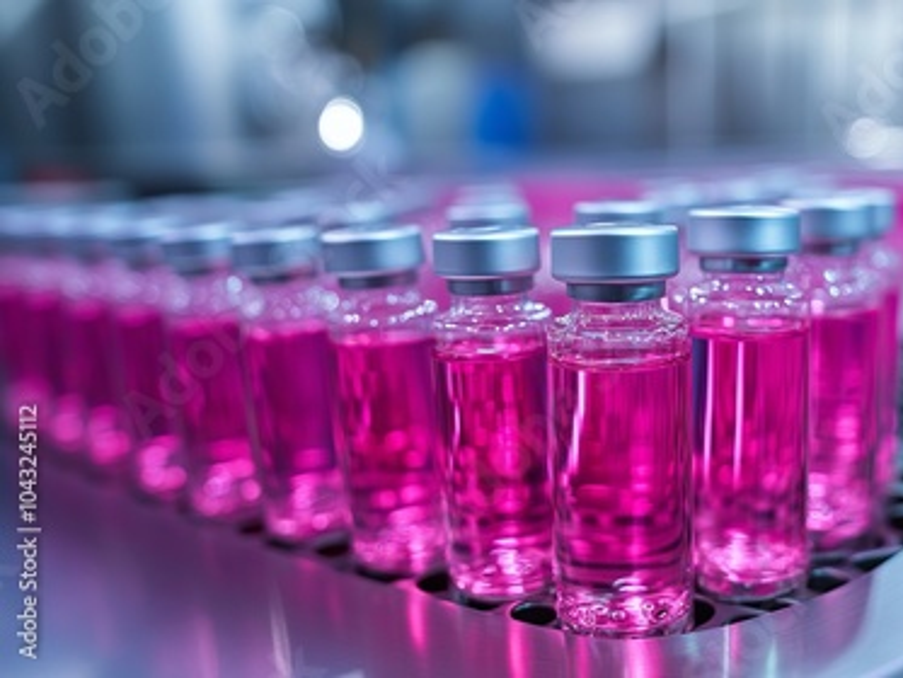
Size-wise, of the glass vial at (618, 434) and the metal cap at (613, 253), the bigger one is the glass vial.
A gripper closing on the glass vial at (618, 434) needs an opening of about 0.8 inches.
